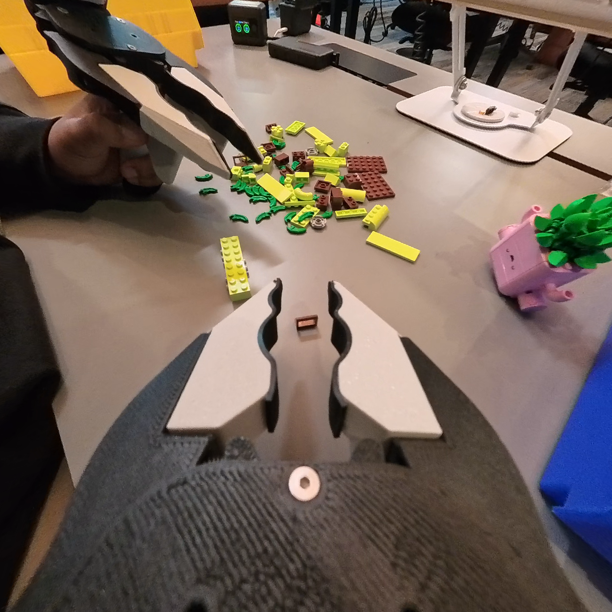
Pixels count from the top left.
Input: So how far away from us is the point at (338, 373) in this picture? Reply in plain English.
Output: Roughly 7.9 cm.
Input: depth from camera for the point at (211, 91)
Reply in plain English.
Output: It's 21.1 cm away.
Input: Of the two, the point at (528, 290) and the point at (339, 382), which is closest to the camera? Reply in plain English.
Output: Pretty sure it's the point at (339, 382).
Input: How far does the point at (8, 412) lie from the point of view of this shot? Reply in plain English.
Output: Maybe 14.5 cm.
